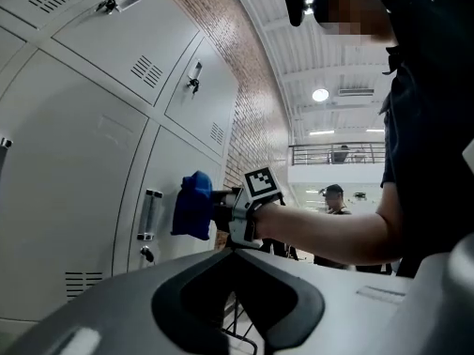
the blue cloth measured width = 0.077 m
the blue cloth camera distance = 0.302 m
the blue cloth measured length = 0.144 m
